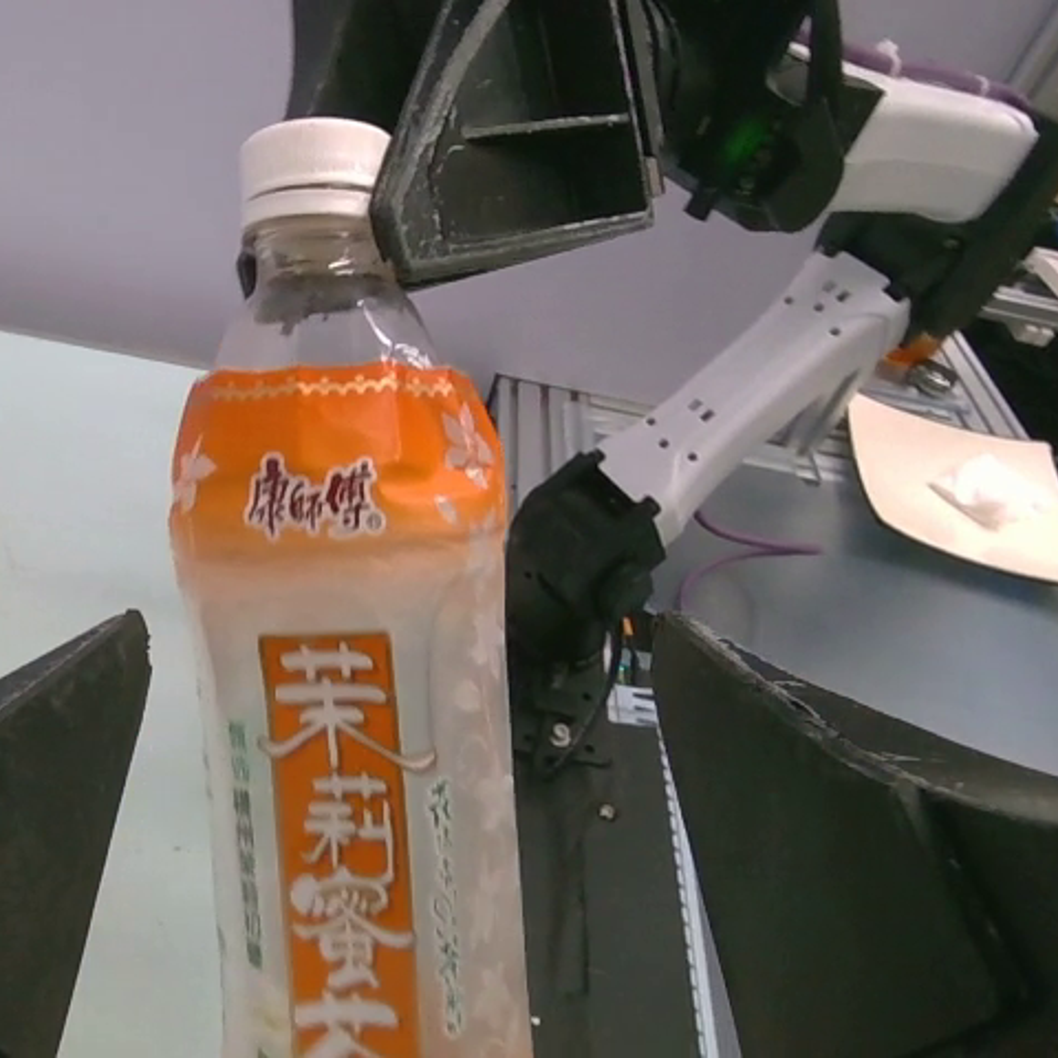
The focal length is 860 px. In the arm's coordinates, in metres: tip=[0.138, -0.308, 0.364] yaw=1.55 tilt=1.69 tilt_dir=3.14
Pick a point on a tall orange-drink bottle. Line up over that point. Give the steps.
Tall orange-drink bottle: at (338, 461)
Where the gripper would land: (395, 637)
Offset right in the picture ≈ -0.013 m
Offset up in the picture ≈ 0.015 m
Picture right, in the arm's axes = (cos(yaw), sin(yaw)) = (cos(1.55), sin(1.55)) = (0.021, 1.000)
Picture up, in the arm's axes = (-sin(yaw), cos(yaw)) = (-1.000, 0.021)
Move = offset right * picture right + offset up * picture up = -0.013 * (0.021, 1.000) + 0.015 * (-1.000, 0.021) = (-0.015, -0.013) m
New position = tip + move = (0.138, -0.308) + (-0.015, -0.013) = (0.123, -0.321) m
Distance to move = sqrt((-0.015)^2 + (-0.013)^2) = 0.01985 m
Lined up already (within 0.02 m)? 0.01985 < 0.02, so yes
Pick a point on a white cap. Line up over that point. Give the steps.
White cap: at (314, 166)
Where the gripper would land: (395, 637)
Offset right in the picture ≈ -0.022 m
Offset up in the picture ≈ 0.062 m
Picture right, in the arm's axes = (cos(yaw), sin(yaw)) = (cos(1.55), sin(1.55)) = (0.021, 1.000)
Picture up, in the arm's axes = (-sin(yaw), cos(yaw)) = (-1.000, 0.021)
Move = offset right * picture right + offset up * picture up = -0.022 * (0.021, 1.000) + 0.062 * (-1.000, 0.021) = (-0.062, -0.021) m
New position = tip + move = (0.138, -0.308) + (-0.062, -0.021) = (0.076, -0.329) m
Distance to move = sqrt((-0.062)^2 + (-0.021)^2) = 0.065 m
Lined up already (within 0.02 m)? 0.065 >= 0.02, so no
